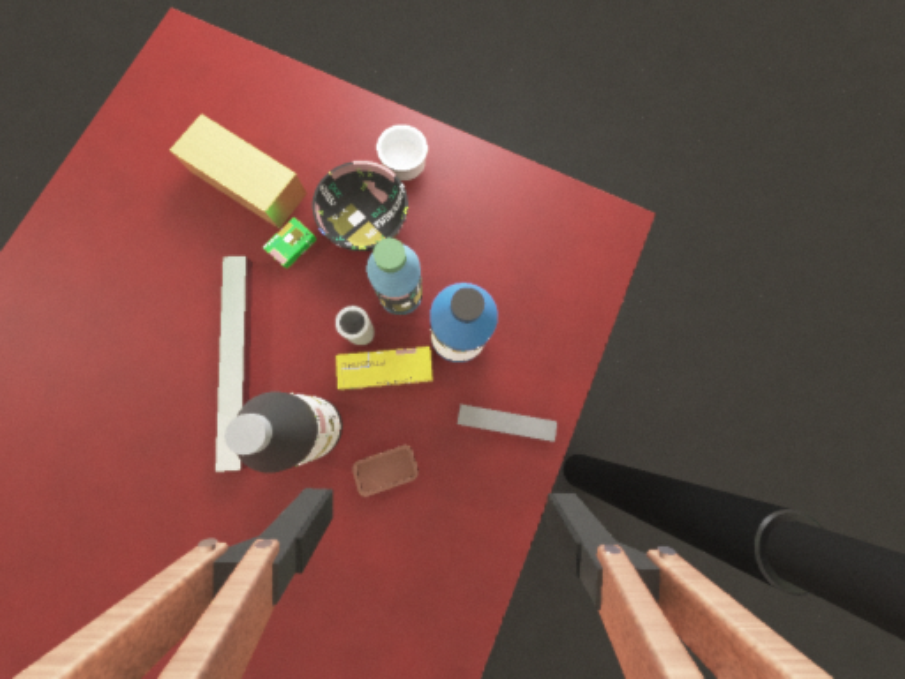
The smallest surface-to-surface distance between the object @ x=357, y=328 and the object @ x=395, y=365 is 1.1 cm.
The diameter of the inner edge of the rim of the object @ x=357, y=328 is 2.7 cm.
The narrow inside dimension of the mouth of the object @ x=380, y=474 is 3.2 cm.
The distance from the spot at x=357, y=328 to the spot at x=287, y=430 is 18.5 cm.
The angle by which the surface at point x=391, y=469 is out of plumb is 90 deg.
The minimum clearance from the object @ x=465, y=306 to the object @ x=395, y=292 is 2.8 cm.
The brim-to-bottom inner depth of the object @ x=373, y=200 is 3.5 cm.
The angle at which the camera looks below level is 79 deg.
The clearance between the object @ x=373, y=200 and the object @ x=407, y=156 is 1.1 cm.
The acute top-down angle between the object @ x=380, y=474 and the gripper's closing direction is 19 deg.
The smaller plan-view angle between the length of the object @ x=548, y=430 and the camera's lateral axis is 10 deg.
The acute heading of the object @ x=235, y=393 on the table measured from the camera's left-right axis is 86 deg.
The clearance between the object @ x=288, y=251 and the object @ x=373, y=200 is 1.6 cm.
